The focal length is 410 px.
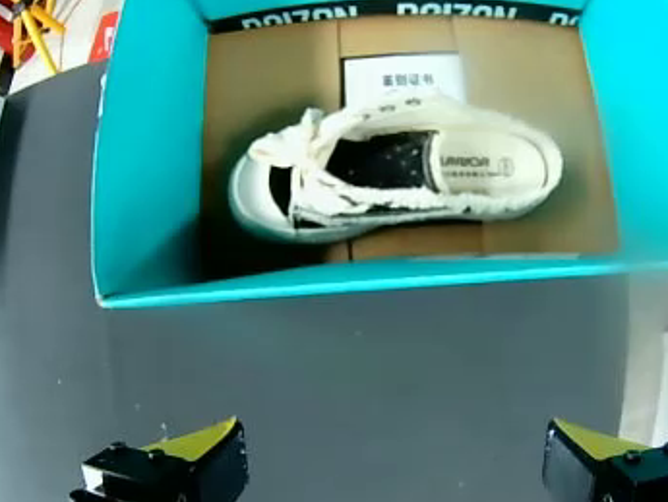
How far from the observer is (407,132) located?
28.2 centimetres

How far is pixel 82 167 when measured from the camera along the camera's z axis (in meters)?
0.41

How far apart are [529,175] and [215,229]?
10.68 inches

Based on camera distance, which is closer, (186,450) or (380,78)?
(186,450)

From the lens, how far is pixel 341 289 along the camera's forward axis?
19.4 centimetres

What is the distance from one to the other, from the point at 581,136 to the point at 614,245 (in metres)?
0.11

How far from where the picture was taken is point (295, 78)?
36.8cm

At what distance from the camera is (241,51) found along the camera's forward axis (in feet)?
1.24

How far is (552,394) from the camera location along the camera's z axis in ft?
1.03

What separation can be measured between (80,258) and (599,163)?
543 mm

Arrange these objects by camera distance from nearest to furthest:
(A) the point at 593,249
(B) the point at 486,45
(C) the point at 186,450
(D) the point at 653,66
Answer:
(C) the point at 186,450, (D) the point at 653,66, (A) the point at 593,249, (B) the point at 486,45

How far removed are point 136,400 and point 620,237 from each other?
504 millimetres

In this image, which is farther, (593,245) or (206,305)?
(206,305)

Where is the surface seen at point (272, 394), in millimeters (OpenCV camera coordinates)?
(-59, 128, 353)

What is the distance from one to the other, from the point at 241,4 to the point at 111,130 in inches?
7.76

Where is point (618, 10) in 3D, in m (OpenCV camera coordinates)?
(0.232, -0.219, 0.246)

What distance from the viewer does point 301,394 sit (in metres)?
0.35

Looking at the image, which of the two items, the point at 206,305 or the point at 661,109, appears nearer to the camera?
the point at 661,109

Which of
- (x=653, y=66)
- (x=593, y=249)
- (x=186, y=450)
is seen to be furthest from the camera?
(x=593, y=249)

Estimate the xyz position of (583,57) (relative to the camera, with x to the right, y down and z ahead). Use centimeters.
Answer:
(24.2, -20.6, 32.6)

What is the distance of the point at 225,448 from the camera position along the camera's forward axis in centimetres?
9.1

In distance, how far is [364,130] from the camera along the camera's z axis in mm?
283

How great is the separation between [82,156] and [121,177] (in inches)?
9.26
